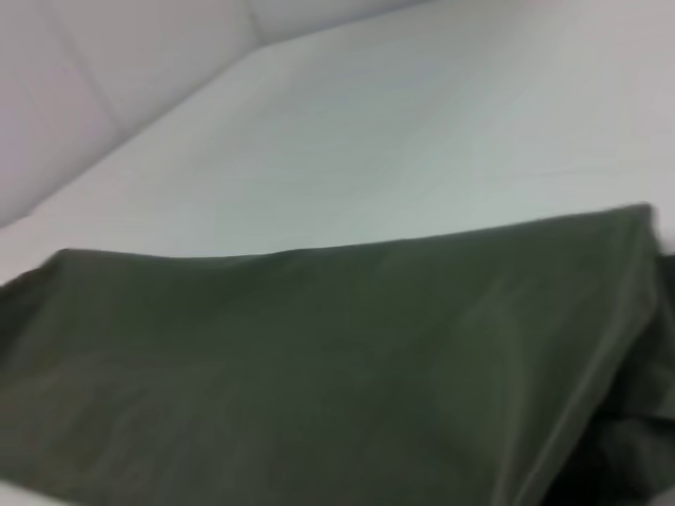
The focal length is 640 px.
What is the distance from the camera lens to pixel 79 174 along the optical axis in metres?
0.987

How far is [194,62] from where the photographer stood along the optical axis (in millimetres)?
1152

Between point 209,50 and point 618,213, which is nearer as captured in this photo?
point 618,213

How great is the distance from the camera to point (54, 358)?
1.597ft

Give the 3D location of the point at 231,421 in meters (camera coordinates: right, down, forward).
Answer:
(-0.062, 0.092, 0.358)

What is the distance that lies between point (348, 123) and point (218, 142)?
0.701 feet

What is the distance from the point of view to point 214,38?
118.4cm

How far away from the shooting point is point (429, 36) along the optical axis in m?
0.889

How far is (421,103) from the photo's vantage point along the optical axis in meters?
0.680

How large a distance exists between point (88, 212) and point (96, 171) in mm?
178

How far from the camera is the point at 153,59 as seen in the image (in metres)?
1.086

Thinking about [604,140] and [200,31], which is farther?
[200,31]

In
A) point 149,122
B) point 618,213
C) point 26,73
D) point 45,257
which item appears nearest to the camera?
point 618,213

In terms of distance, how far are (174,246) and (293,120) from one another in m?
0.272

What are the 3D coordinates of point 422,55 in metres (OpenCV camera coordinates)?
(0.101, -0.258, 0.825)

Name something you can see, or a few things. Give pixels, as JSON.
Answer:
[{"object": "shirt", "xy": [317, 358]}]

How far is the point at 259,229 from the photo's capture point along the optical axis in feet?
1.847

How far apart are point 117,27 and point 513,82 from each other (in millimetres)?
690
